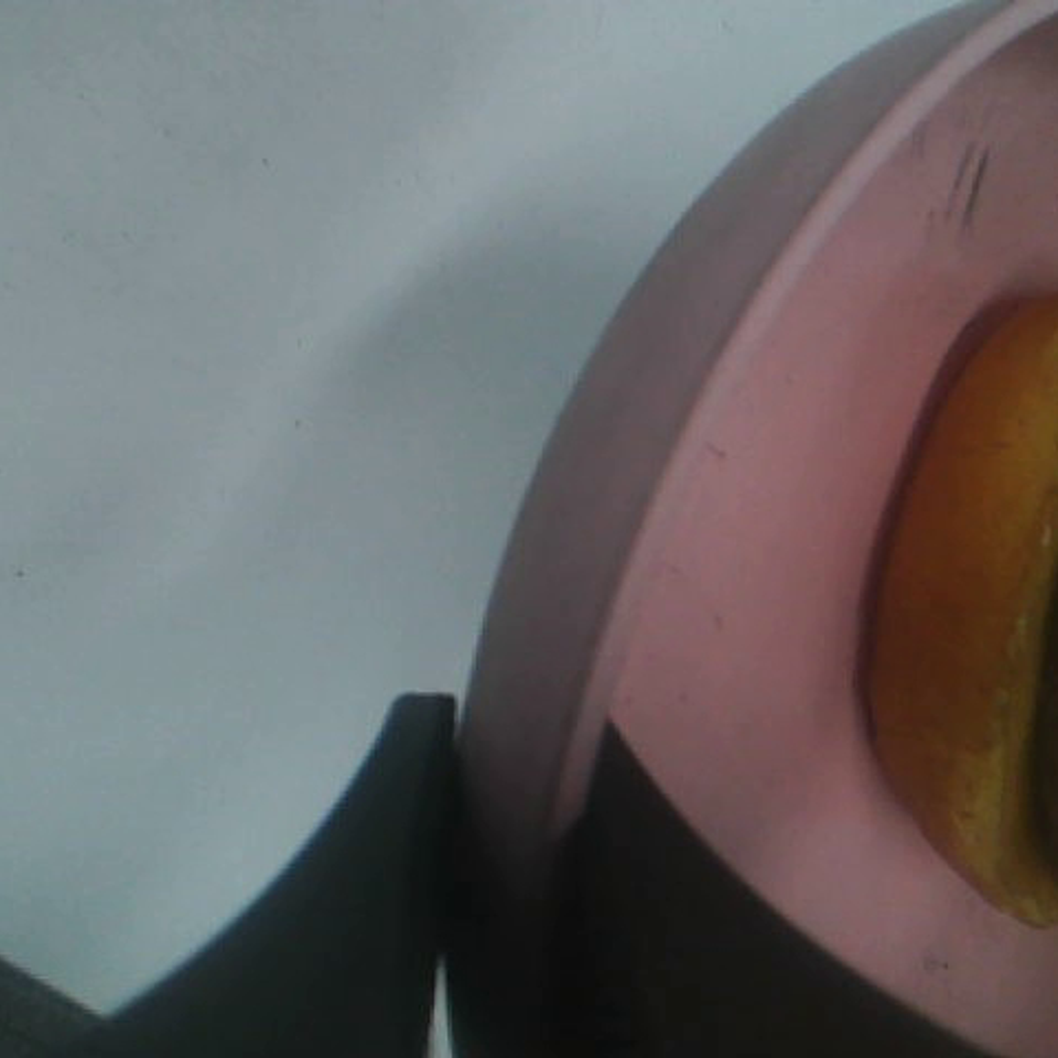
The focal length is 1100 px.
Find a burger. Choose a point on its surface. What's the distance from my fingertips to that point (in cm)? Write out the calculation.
Where the fingertips would meet: pixel (491, 771), depth ~ 12.0 cm
Burger: pixel (1008, 640), depth ~ 14.4 cm
Ahead = object depth - fingertip depth = 14.4 - 12.0 = 2.4 cm
Right of the fingertips ~ 6.7 cm
Down from the fingertips ~ -1.1 cm
Straight-line distance = sqrt(ahead**2 + right**2 + down**2) = sqrt(2.4**2 + 6.7**2 + (-1.1)**2) = 7.2 cm
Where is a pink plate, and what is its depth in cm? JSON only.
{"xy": [754, 508], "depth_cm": 13.7}
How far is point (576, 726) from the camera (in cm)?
8.7
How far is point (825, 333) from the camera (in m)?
0.137
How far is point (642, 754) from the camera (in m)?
0.129
